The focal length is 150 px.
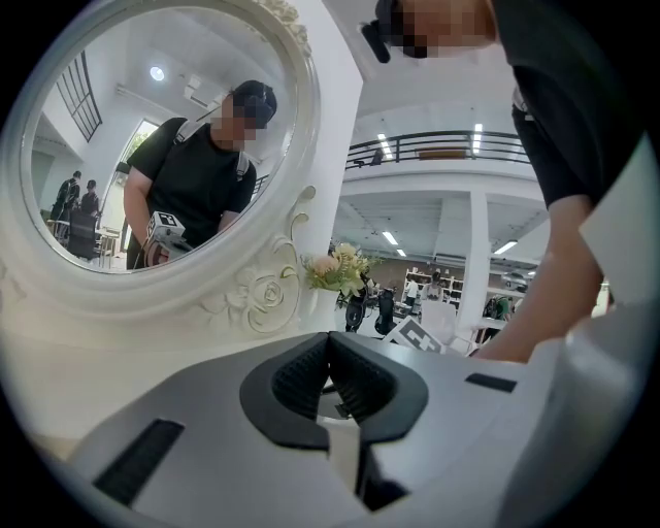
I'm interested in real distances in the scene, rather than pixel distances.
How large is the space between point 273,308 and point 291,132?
0.36m

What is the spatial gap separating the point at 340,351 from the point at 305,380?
2.7 centimetres

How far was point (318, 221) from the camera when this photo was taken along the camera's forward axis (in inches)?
15.81

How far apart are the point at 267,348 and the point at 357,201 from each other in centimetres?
320.9

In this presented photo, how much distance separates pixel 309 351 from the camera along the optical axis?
8.3 cm

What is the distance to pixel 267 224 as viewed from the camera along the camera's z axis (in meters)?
0.24

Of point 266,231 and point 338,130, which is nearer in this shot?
point 266,231

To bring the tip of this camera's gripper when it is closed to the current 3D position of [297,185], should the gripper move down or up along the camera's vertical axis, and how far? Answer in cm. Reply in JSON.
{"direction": "up", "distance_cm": 19.4}

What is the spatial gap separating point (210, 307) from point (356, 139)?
5161 mm

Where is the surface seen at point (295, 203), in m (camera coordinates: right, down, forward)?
(-0.061, -0.107, 0.281)

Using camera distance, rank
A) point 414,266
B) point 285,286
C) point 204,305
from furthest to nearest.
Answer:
point 414,266
point 285,286
point 204,305

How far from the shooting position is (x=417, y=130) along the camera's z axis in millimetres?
2786

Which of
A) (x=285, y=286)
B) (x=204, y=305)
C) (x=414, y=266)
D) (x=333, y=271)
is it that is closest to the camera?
(x=204, y=305)

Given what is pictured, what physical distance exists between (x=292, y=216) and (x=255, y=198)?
0.07 m

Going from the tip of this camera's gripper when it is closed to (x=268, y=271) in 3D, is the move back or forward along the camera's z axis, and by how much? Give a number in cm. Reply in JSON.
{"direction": "forward", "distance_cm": 15.4}

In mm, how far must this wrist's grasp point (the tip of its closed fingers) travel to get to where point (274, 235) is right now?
202

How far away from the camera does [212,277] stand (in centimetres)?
17.9

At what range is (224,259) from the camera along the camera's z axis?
0.19m

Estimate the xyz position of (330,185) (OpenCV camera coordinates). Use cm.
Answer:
(0.8, -22.2, 43.2)

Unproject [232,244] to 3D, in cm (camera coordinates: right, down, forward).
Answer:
(-13.2, -2.1, 19.6)

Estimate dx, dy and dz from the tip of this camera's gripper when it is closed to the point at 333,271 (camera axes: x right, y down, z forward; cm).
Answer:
(0.6, -2.6, 25.3)

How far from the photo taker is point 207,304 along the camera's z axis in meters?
0.18

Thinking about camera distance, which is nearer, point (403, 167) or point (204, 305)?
point (204, 305)

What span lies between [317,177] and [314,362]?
0.39m

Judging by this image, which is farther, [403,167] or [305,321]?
[403,167]

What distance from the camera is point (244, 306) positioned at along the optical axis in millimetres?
231

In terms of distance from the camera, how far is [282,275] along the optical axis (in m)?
0.29
